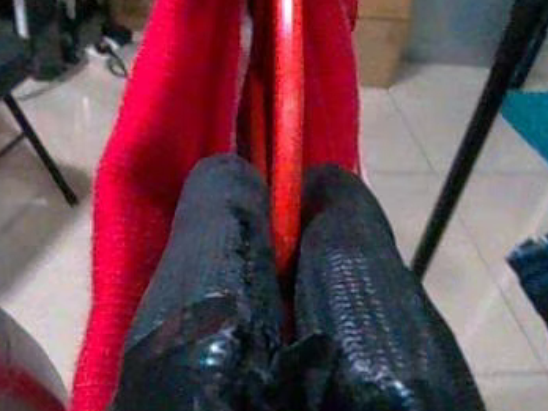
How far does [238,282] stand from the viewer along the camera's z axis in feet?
0.208

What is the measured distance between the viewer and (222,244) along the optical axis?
0.067 metres

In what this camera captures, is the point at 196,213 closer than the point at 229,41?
Yes

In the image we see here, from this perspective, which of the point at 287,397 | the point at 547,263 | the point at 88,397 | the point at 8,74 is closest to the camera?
the point at 287,397

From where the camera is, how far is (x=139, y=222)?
104 mm

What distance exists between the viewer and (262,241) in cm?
7.0

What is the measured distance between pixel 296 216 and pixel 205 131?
42 millimetres

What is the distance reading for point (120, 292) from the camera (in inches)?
3.83

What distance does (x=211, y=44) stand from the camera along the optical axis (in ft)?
0.371

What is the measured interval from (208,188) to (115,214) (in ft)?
0.092

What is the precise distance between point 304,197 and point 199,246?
0.025 m

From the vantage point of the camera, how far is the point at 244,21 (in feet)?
0.386

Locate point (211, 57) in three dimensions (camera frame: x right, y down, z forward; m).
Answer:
(-0.012, -0.027, 0.114)

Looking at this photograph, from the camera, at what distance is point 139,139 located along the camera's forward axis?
0.104 metres

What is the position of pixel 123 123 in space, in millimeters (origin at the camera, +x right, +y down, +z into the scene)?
(-26, -14, 105)

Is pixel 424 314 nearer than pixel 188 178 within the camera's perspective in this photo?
Yes

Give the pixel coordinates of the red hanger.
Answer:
[285, 95]

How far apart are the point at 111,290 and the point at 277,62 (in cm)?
4.4
